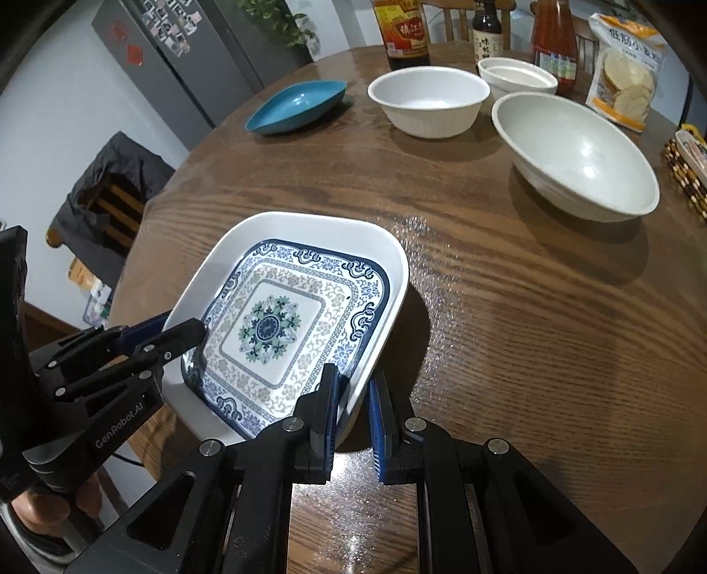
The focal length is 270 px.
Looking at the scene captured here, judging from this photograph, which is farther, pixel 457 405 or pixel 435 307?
pixel 435 307

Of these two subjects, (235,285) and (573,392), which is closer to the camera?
(573,392)

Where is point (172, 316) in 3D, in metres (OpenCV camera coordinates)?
(-0.126, 0.010, 0.162)

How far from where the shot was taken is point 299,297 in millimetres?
160

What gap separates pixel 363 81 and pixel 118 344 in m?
0.447

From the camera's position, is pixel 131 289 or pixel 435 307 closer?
pixel 435 307

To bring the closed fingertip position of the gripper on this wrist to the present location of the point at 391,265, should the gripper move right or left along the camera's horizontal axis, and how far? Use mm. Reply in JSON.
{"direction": "right", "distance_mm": 20}

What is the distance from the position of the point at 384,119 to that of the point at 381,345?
264 mm

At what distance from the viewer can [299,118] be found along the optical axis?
10.17 inches

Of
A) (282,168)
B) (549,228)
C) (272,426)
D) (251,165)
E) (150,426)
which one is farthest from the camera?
(251,165)

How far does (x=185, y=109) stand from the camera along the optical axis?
3.339 feet

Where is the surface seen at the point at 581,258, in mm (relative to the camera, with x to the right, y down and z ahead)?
(163, -31, 140)

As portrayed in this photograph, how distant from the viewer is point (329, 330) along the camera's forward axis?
14.4cm

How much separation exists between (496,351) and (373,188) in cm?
15.6

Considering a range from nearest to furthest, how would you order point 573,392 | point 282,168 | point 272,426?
point 272,426
point 573,392
point 282,168

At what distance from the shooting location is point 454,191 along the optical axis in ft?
0.620

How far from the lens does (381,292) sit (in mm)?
144

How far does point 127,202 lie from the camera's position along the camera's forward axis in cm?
65.6

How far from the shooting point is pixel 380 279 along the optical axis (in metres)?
0.147

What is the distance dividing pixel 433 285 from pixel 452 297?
0.014 metres

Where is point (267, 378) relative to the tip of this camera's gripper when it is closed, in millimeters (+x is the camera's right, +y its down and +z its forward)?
(-48, 6, 15)

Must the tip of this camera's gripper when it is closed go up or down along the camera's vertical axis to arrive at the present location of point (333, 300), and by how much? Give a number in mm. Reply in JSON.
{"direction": "up", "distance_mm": 38}

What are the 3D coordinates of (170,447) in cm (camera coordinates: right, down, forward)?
(-15.1, 12.1, 16.6)

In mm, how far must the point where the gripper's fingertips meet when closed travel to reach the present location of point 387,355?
34

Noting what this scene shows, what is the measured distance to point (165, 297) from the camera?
9.27 inches

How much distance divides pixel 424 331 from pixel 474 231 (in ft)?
0.263

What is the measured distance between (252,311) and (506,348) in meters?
0.156
